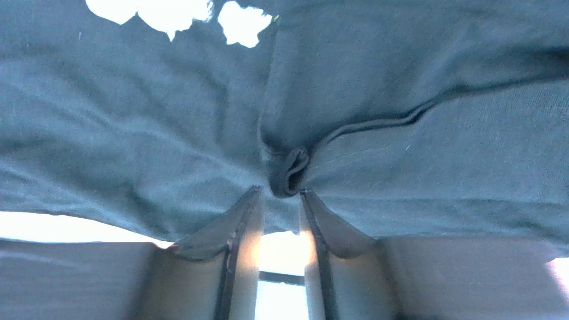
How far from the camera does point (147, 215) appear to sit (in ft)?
0.66

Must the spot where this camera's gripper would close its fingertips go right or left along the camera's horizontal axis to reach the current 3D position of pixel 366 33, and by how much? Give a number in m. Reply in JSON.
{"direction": "right", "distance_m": 0.041}

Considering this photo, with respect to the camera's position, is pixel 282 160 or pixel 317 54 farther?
pixel 282 160

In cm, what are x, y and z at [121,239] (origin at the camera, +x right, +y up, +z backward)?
(-13.4, -6.7, -23.8)

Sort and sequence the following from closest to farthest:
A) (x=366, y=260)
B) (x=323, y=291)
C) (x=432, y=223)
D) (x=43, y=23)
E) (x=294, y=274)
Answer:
(x=366, y=260)
(x=323, y=291)
(x=43, y=23)
(x=432, y=223)
(x=294, y=274)

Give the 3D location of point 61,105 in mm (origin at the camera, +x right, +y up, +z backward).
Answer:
(-126, 31, -163)

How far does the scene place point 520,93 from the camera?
144 millimetres

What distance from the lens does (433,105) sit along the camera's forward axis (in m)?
0.15

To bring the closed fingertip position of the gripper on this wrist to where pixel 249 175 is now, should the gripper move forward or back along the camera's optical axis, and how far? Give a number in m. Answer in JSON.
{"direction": "forward", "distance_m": 0.029}

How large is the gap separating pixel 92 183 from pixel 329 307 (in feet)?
0.60

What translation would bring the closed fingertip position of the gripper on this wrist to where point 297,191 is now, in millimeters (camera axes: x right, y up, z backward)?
(11, -3, -31)

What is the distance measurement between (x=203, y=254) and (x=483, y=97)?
15.7 cm

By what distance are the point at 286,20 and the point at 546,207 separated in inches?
8.38

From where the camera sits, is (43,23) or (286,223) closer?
(43,23)

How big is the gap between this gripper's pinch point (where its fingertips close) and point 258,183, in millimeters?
37

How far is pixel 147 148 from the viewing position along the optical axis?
0.18 m

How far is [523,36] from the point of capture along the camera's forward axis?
131 mm

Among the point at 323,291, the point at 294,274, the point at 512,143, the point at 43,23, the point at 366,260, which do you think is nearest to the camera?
the point at 366,260

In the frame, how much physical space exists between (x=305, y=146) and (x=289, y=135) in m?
0.01

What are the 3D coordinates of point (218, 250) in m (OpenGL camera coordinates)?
(-0.015, -0.022, -0.068)

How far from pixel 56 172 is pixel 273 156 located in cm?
14.2

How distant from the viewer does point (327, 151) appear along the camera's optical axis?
164mm

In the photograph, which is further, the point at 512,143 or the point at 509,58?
the point at 512,143

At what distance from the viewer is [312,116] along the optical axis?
15.7cm

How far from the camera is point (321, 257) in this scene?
7.2 cm

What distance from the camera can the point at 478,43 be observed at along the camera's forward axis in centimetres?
13.4

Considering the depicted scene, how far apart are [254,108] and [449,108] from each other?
10.5 cm
